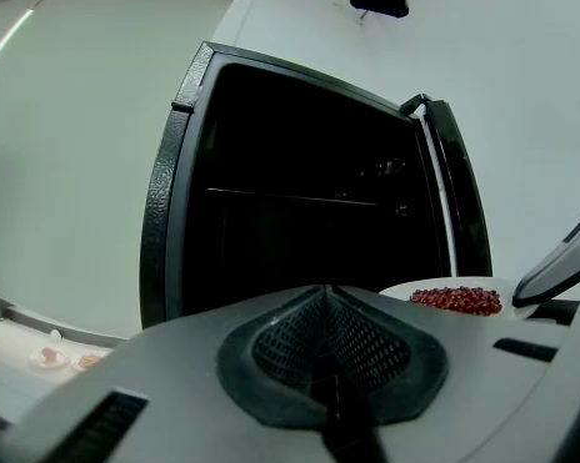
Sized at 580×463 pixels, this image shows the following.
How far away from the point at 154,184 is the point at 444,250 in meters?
0.408

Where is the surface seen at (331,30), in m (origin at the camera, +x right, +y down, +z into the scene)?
(0.180, -1.091, 0.660)

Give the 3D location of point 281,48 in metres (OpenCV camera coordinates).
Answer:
(-0.071, -0.764, 0.577)

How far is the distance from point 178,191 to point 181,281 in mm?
77

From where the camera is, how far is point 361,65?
720 mm

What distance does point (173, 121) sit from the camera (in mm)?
156

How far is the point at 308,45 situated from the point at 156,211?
0.972 m

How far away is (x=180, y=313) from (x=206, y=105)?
200 millimetres

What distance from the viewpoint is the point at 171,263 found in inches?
6.12

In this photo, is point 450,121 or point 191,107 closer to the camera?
point 191,107

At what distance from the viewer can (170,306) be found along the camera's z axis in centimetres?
15.3

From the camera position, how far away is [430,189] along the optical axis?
0.868 feet

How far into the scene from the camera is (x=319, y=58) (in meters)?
0.636

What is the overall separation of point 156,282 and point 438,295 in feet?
0.785

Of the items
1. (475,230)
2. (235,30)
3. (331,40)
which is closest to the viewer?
(475,230)

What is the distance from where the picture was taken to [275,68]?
199mm

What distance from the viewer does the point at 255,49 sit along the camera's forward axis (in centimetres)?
54.4

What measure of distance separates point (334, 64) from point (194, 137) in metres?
0.909

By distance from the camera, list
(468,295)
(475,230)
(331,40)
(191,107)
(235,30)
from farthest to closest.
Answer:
(331,40), (235,30), (475,230), (191,107), (468,295)

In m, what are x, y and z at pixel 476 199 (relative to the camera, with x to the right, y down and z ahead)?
(0.297, -0.040, 0.211)

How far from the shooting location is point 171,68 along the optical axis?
629 millimetres

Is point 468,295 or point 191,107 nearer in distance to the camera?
point 468,295
